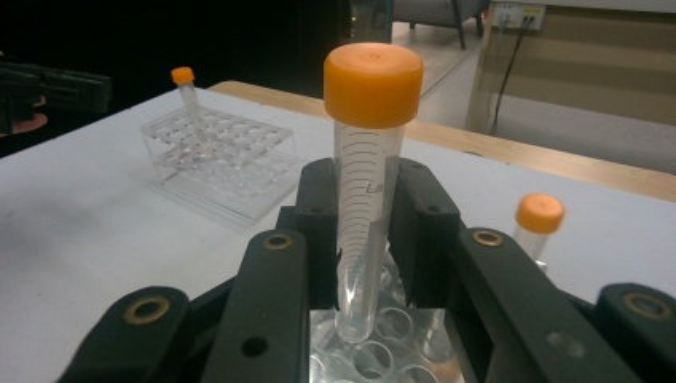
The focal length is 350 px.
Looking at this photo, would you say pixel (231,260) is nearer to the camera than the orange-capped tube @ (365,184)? Nope
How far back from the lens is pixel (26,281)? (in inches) 12.0 inches or so.
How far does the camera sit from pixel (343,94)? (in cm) 6.6 centimeters from the camera.
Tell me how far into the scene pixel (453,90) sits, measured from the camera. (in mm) It's roughly 2452 millimeters from the lens.
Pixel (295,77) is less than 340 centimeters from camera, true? Yep
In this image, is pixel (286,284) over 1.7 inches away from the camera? Yep
